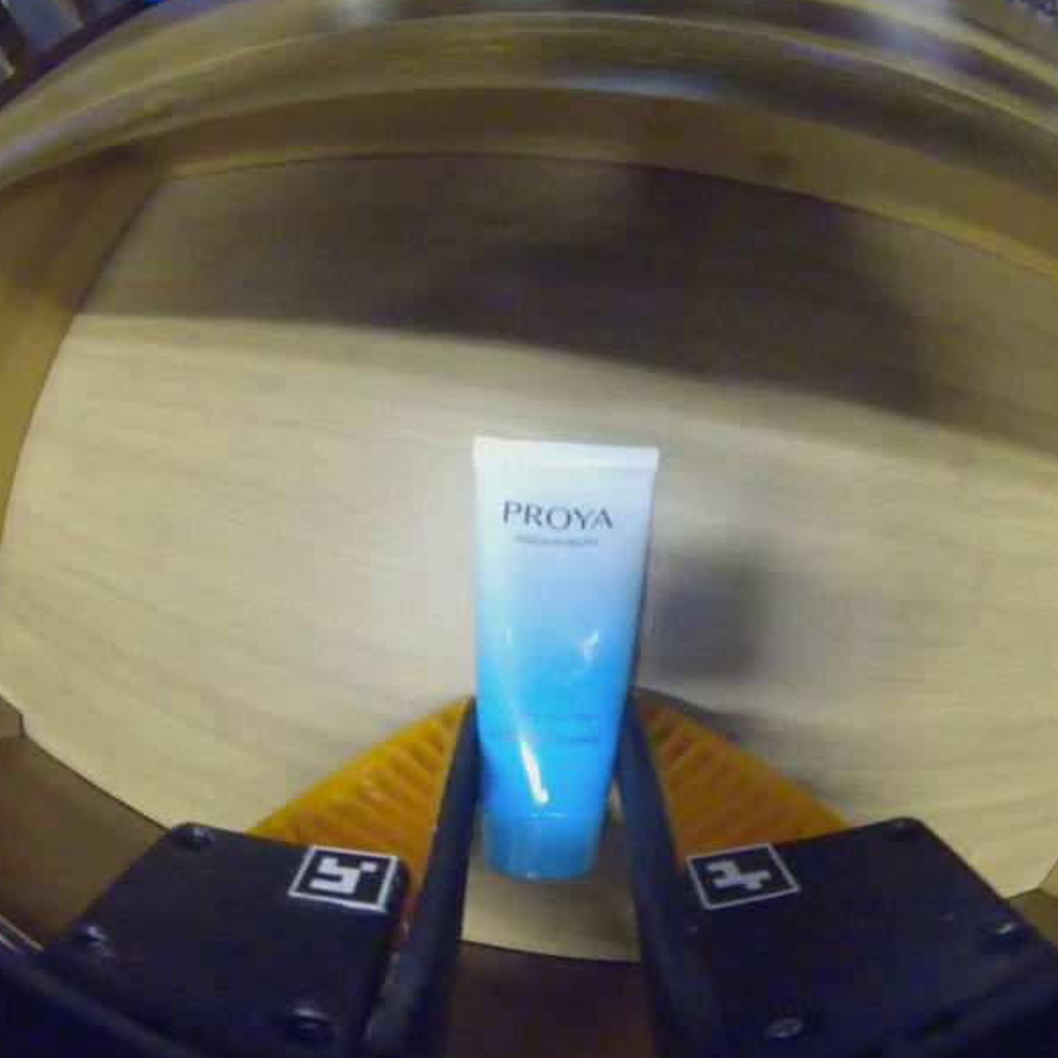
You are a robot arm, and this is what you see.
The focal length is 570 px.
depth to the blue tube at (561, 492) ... 108mm
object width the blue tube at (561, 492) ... 32mm
